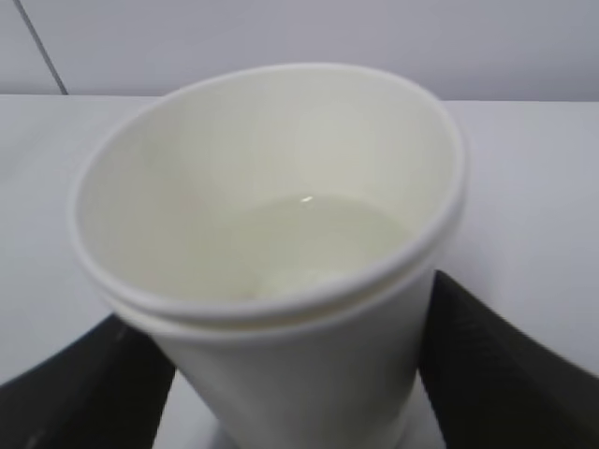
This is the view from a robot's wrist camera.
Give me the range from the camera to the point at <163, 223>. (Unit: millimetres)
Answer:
110 mm.
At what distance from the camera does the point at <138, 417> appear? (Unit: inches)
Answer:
3.6 in.
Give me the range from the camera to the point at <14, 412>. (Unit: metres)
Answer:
0.065 m.
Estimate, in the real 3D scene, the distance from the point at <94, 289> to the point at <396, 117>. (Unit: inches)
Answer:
6.2 in.
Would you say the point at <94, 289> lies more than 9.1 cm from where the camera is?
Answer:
Yes.
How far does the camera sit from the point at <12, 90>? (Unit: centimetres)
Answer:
43.9 cm.
